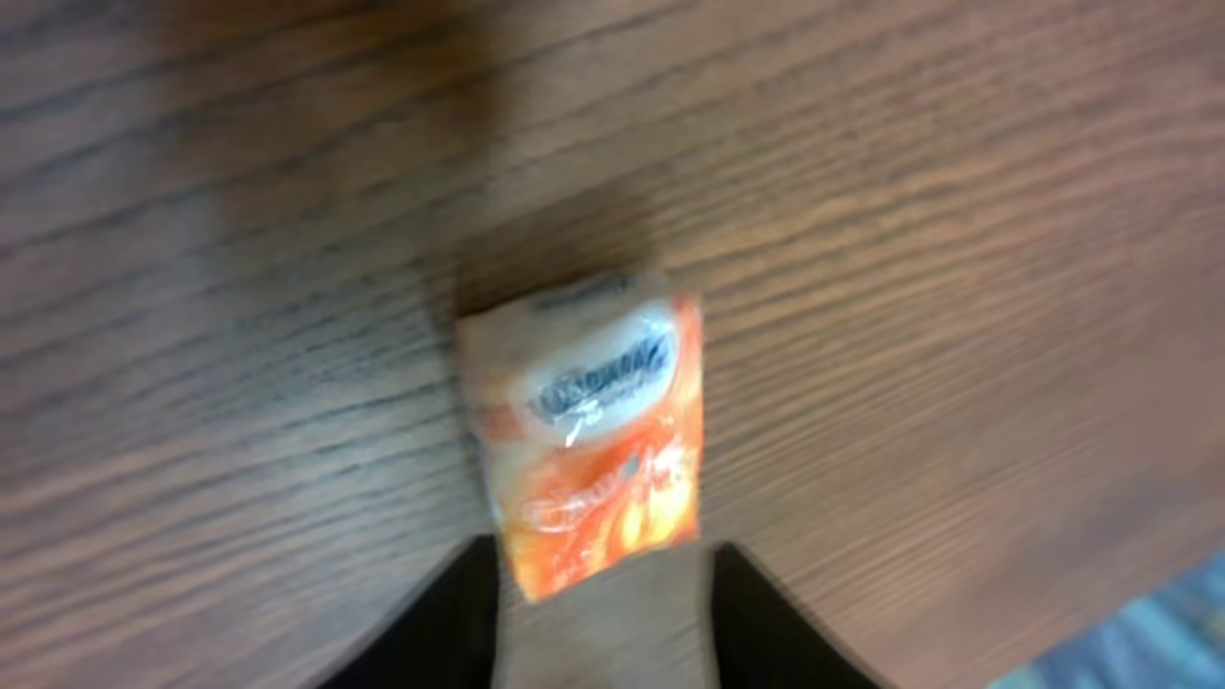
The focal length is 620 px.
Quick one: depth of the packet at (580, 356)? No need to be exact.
I'd say 12 centimeters.
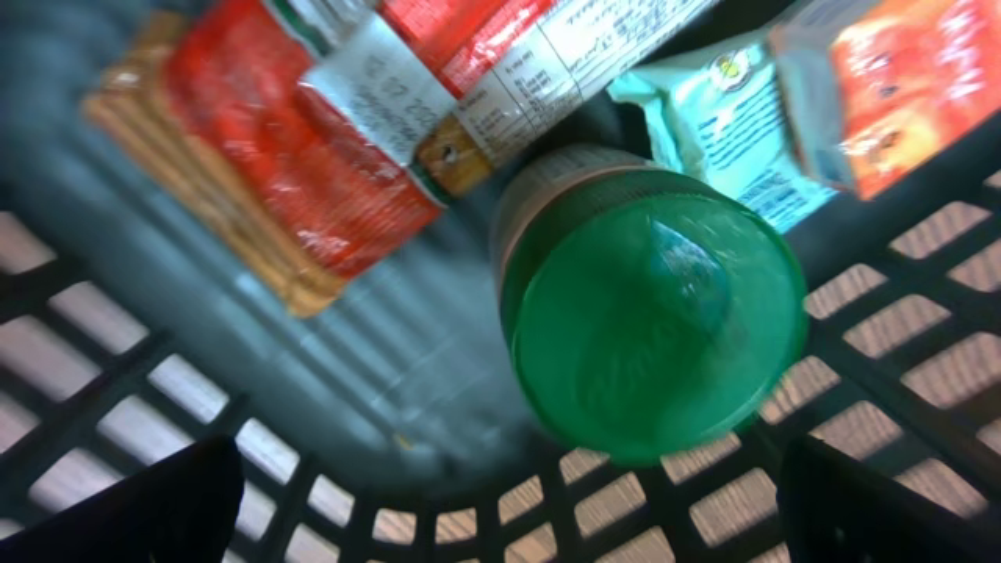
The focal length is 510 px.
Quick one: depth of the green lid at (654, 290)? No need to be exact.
I'd say 11 centimeters.
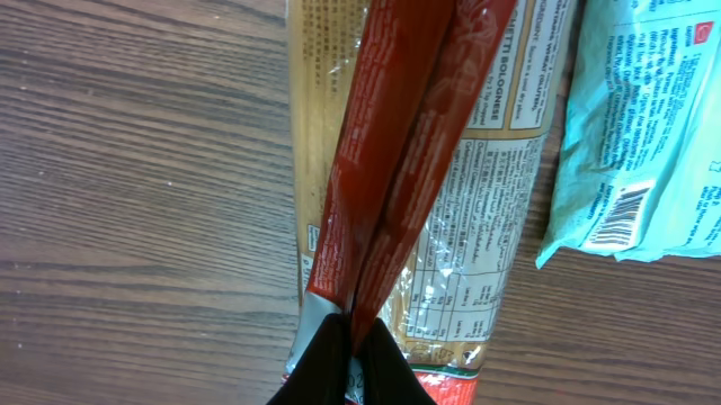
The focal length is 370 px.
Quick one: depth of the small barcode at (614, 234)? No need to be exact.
I'd say 13 centimeters.
